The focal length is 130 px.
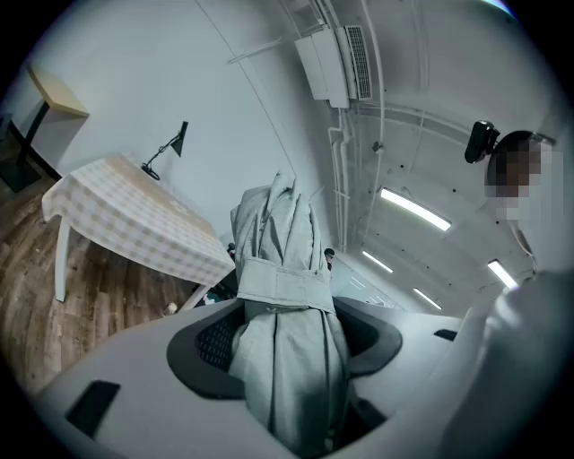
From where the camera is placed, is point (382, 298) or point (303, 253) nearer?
point (303, 253)

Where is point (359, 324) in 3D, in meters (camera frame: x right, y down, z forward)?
(0.043, 0.056, 0.065)

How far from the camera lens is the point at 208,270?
69.7cm

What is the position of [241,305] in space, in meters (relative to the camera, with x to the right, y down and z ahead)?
(-0.033, 0.054, 0.086)

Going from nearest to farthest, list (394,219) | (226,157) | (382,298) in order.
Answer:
(226,157), (394,219), (382,298)

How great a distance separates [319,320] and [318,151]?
2.466 metres

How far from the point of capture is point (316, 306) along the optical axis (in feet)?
0.263

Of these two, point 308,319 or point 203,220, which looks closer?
point 308,319

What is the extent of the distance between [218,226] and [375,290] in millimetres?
4827

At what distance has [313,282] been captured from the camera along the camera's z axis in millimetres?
90

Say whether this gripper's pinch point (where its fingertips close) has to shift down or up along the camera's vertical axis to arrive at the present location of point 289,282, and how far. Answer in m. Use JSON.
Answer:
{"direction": "up", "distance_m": 0.018}

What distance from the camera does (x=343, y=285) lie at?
4216mm

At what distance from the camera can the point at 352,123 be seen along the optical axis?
1.393m

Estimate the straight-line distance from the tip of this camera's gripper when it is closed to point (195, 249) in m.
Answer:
0.654

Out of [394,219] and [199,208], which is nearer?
[199,208]

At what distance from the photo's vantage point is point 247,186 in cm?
161.8

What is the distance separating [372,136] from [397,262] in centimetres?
352.3

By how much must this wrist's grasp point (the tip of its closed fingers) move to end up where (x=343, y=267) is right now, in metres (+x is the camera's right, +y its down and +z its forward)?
(1.988, 1.286, 4.372)

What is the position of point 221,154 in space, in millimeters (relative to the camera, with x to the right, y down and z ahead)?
(-692, -787, 1221)

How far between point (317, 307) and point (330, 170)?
284.5 cm

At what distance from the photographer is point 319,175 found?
2376mm

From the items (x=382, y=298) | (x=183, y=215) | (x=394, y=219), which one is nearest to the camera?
(x=183, y=215)

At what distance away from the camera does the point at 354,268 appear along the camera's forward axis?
14.074 ft

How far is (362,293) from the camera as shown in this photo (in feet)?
12.773

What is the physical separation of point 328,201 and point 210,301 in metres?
2.909

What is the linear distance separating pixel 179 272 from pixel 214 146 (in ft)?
3.985

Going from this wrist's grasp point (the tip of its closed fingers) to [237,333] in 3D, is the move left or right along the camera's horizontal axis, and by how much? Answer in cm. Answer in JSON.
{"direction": "left", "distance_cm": 4.4}
